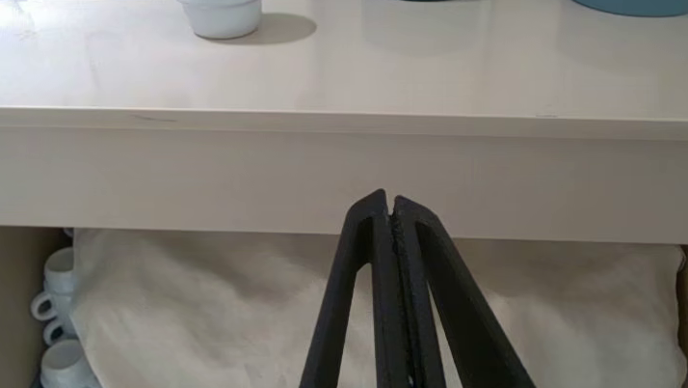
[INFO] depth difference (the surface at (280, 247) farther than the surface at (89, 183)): 27 cm.
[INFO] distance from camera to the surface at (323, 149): 42 cm.
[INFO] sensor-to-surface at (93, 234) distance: 76 cm.
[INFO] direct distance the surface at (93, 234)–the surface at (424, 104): 51 cm.
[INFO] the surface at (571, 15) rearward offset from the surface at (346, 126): 14 cm.
